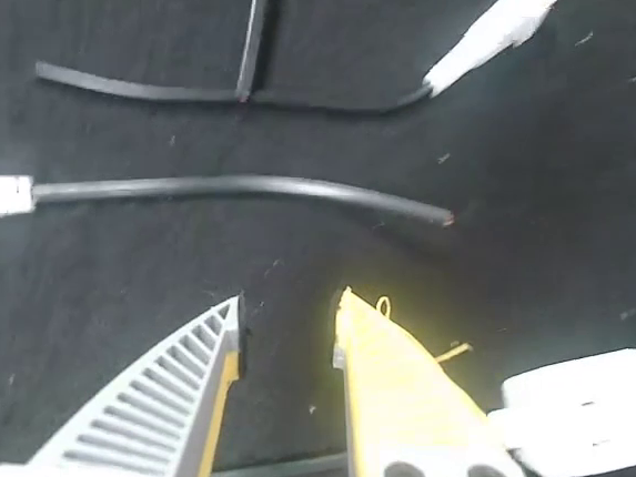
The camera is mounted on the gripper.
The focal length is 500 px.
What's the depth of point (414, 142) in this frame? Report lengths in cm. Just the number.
17.4
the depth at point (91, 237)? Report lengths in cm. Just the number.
15.7
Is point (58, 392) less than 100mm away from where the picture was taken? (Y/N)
N
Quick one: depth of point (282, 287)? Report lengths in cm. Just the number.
16.3
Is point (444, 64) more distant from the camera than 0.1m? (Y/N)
Y
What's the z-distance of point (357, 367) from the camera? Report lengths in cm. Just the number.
10.1
